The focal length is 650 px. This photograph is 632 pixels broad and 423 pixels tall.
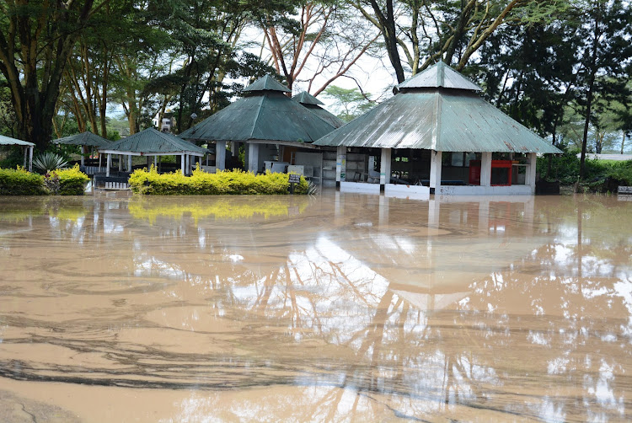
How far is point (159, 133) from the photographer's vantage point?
2584cm

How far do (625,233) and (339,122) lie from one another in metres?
23.8

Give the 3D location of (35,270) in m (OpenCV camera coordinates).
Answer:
(-3.74, 0.79, 8.70)

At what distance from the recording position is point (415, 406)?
4680 mm

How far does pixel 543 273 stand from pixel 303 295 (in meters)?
3.82

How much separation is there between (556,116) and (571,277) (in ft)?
93.5

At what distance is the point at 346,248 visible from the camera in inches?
446

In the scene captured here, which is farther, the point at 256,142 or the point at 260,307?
the point at 256,142

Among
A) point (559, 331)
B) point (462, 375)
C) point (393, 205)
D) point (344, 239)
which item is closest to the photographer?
point (462, 375)

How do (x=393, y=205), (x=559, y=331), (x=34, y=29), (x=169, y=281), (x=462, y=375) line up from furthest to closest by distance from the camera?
(x=34, y=29) > (x=393, y=205) > (x=169, y=281) > (x=559, y=331) > (x=462, y=375)

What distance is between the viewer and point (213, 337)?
612 centimetres

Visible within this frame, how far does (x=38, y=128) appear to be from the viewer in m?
24.4

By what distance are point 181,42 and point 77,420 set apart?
3007 cm

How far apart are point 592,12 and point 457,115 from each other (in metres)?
11.6

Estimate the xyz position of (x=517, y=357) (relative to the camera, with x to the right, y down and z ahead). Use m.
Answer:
(1.78, 1.29, 5.76)

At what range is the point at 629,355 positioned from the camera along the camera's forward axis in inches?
232

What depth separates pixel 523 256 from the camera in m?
11.0

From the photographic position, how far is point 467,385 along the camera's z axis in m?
5.10

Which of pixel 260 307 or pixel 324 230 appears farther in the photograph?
pixel 324 230

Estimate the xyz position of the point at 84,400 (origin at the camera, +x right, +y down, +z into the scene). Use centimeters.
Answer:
(-164, 134, 462)

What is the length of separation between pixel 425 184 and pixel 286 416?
24855 mm

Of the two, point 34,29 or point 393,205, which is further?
point 34,29

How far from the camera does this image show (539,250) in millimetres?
11742
